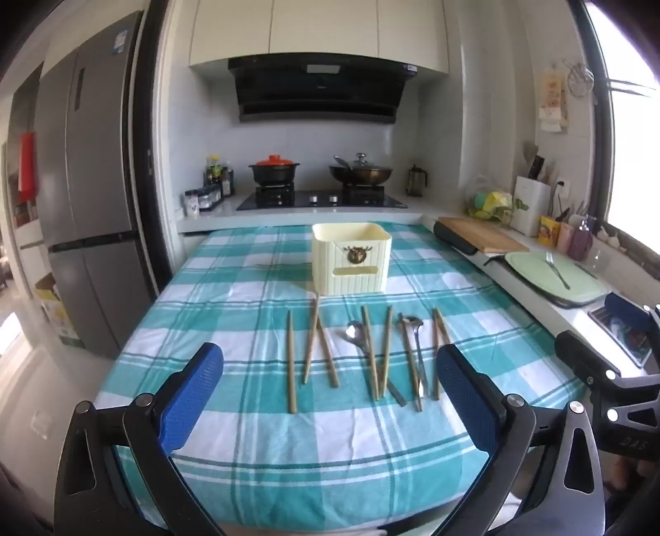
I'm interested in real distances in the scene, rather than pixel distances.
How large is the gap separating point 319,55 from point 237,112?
2.004 feet

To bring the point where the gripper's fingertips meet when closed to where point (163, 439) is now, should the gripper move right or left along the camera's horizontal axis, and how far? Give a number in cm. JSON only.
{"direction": "left", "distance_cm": 5.0}

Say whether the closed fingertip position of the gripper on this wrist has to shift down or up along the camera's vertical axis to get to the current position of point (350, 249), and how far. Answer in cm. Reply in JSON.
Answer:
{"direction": "up", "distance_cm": 8.1}

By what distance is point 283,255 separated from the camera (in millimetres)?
727

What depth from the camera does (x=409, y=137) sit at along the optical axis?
1.36m

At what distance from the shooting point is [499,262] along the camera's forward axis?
0.56m

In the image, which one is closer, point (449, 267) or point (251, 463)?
point (251, 463)

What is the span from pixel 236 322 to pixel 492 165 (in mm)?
1250

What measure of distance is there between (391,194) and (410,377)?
48.89 inches

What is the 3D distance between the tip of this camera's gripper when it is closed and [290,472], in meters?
0.20

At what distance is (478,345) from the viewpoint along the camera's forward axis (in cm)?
39.0

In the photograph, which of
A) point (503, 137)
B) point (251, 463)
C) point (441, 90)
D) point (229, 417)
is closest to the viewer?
point (251, 463)

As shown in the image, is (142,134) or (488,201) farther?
(488,201)

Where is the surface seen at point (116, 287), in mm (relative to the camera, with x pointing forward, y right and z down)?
(908, -1007, 70)

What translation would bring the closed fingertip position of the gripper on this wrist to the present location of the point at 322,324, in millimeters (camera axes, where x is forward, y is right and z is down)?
(324, -9, 59)

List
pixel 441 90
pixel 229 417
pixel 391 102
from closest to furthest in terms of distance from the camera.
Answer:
pixel 229 417
pixel 441 90
pixel 391 102

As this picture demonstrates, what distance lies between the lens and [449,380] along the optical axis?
92 mm

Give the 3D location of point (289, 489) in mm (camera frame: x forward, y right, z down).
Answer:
(192, -40, 226)

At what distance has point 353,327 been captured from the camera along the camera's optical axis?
41.8cm

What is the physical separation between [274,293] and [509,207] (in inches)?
39.22

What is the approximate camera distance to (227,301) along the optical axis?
0.51 m

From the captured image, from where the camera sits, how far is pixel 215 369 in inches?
3.95

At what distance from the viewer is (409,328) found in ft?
1.46

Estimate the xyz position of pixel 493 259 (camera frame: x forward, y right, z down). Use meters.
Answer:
(0.580, 0.446, -0.035)

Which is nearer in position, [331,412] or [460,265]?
[331,412]

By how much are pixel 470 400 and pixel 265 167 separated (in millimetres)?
1162

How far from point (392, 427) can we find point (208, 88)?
5.331 ft
